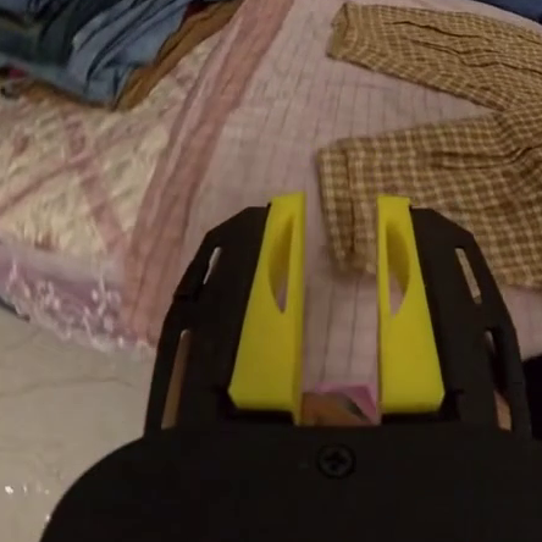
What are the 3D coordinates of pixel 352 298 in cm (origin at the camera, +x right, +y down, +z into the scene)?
(8.9, 3.2, 38.1)

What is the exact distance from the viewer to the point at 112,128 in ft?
1.802

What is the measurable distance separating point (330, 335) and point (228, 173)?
0.251m

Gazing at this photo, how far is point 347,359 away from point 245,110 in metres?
0.401

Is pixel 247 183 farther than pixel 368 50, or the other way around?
pixel 368 50

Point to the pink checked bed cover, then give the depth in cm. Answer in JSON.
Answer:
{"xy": [264, 114], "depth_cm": 50.9}

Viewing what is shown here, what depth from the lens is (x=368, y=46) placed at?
590 millimetres

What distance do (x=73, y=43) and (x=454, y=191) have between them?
655 mm

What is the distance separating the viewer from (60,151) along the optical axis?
52.6 cm

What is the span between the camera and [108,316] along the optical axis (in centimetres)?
45.3

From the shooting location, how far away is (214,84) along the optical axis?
56.2 centimetres

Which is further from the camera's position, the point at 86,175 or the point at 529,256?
the point at 86,175

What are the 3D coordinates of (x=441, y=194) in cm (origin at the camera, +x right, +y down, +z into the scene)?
(21.9, -9.4, 40.1)

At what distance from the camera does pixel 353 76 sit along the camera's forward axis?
1.802ft

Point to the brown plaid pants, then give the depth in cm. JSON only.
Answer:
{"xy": [532, 150], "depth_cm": 40.3}

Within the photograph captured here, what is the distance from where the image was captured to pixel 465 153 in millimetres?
425

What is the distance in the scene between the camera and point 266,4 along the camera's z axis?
0.689 m

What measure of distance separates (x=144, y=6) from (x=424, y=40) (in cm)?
60.6
